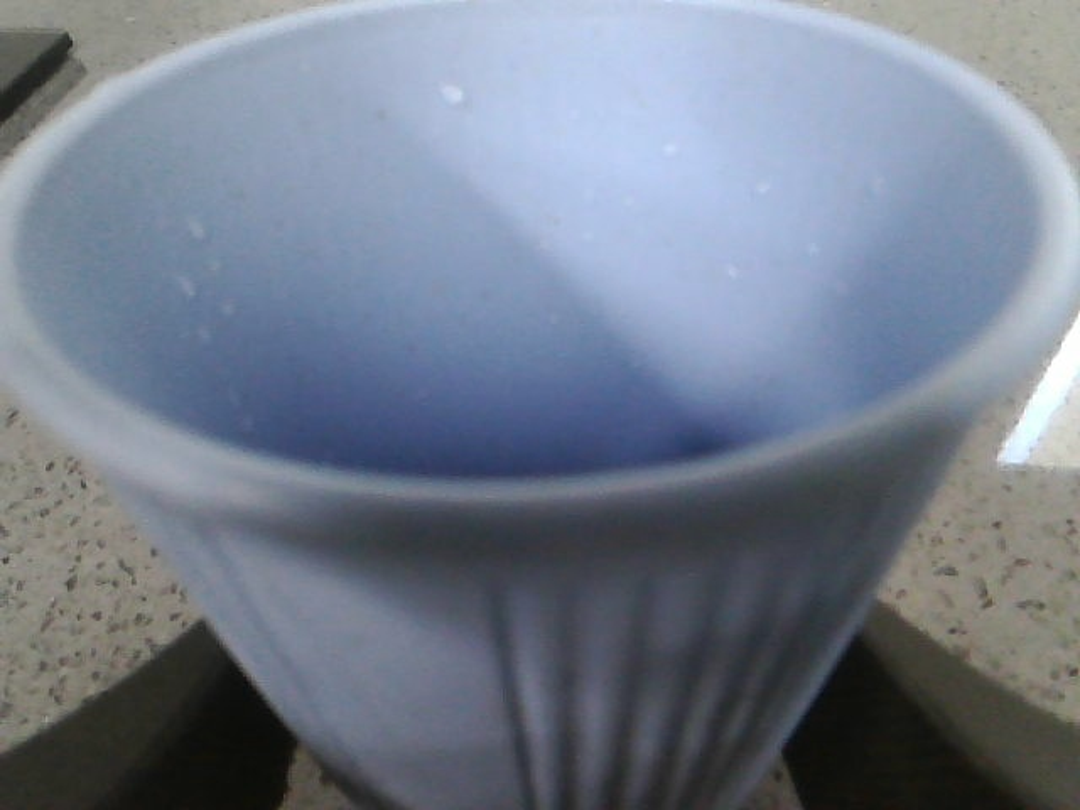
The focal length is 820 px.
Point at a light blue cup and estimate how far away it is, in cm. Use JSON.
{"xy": [530, 355], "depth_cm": 12.0}
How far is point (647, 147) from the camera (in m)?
0.099
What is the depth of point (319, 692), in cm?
6.4
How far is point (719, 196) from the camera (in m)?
0.097
